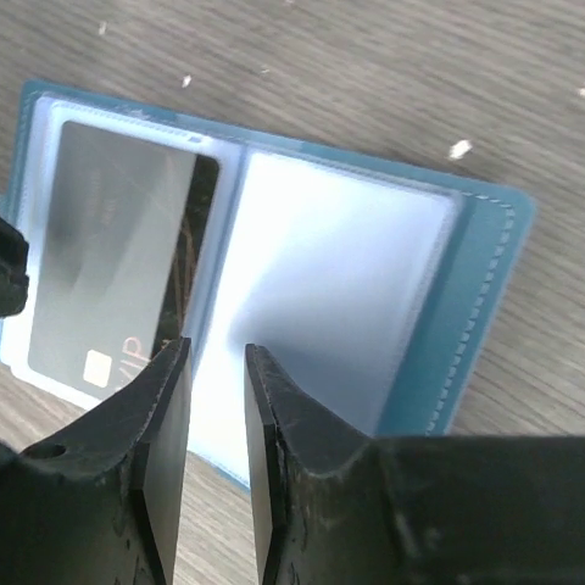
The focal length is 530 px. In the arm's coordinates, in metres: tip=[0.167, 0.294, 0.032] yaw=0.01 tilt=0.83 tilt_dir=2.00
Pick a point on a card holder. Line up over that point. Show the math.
Card holder: at (355, 255)
Going straight down, the gripper lands at: (227, 346)
Error right in the image ~ 0.036 m
Error up in the image ~ 0.029 m
Image right, in the arm's axes = (cos(yaw), sin(yaw)) = (cos(0.01), sin(0.01)) = (1.000, 0.010)
Image up, in the arm's axes = (-sin(yaw), cos(yaw)) = (-0.010, 1.000)
Move = error right * image right + error up * image up = 0.036 * (1.000, 0.010) + 0.029 * (-0.010, 1.000) = (0.036, 0.029) m
New position = tip + move = (0.167, 0.294) + (0.036, 0.029) = (0.203, 0.323) m
Length of the move = sqrt(0.036**2 + 0.029**2) = 0.046 m
Already lined up (within 0.02 m)? 0.046 >= 0.02, so no
